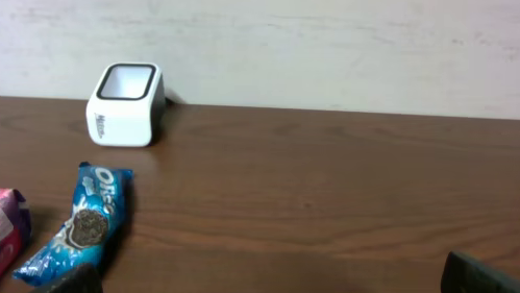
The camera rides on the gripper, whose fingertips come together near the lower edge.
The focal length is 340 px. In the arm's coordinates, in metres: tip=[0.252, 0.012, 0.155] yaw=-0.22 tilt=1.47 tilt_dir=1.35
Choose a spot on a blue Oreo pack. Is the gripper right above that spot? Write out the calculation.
Blue Oreo pack: pixel (74, 248)
Where the gripper would land: below the picture
Gap right in the picture ≈ -0.152 m
Gap up in the picture ≈ 0.133 m
Picture right, in the arm's axes = (cos(yaw), sin(yaw)) = (cos(-0.22), sin(-0.22)) = (0.976, -0.218)
Picture up, in the arm's axes = (-sin(yaw), cos(yaw)) = (0.218, 0.976)
Move = gap right × picture right + gap up × picture up = -0.152 × (0.976, -0.218) + 0.133 × (0.218, 0.976) = (-0.119, 0.163) m
Goal = tip + move = (0.252, 0.012) + (-0.119, 0.163) = (0.133, 0.175) m
Length of the move = √((-0.119)² + 0.163²) = 0.202 m
Lined up (within 0.02 m)? 0.202 ≥ 0.02, so no
